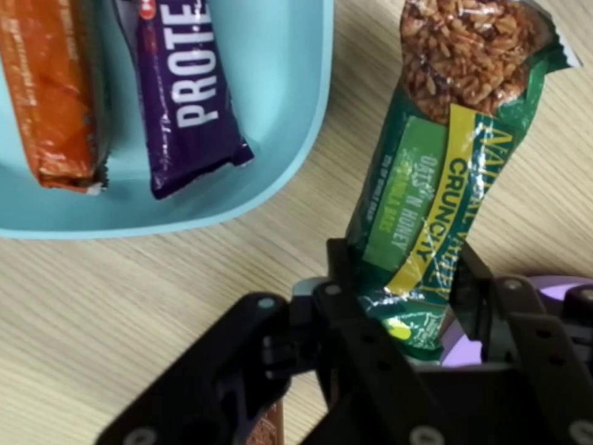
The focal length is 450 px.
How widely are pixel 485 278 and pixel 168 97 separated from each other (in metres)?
0.12

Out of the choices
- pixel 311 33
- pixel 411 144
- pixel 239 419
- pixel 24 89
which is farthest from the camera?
pixel 311 33

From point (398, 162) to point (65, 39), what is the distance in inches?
4.51

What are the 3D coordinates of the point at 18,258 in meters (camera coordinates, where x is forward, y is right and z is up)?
(0.226, -0.136, -0.018)

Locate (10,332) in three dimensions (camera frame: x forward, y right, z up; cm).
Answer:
(24.2, -14.9, -5.8)

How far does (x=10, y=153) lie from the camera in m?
0.20

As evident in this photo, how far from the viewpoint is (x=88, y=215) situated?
7.75 inches

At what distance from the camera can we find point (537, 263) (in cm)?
24.3

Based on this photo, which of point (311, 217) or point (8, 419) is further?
point (8, 419)

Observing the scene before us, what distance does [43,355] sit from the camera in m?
0.25

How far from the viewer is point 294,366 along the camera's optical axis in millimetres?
119

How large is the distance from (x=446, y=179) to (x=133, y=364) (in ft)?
0.67

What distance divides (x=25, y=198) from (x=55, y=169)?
5.1 cm

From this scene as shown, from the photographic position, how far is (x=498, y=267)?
0.24 meters

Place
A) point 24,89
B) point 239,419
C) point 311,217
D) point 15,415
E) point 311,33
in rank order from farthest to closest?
point 15,415, point 311,217, point 311,33, point 24,89, point 239,419

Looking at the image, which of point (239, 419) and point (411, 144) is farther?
point (411, 144)

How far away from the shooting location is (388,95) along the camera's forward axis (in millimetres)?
203

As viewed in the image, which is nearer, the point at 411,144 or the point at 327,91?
the point at 411,144

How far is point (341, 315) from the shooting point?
109 mm

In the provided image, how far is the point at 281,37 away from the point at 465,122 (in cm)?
10.0

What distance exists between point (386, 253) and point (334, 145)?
8.3 centimetres

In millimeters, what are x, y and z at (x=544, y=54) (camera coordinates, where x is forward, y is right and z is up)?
(114, 64, 44)

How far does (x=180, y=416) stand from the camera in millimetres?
83
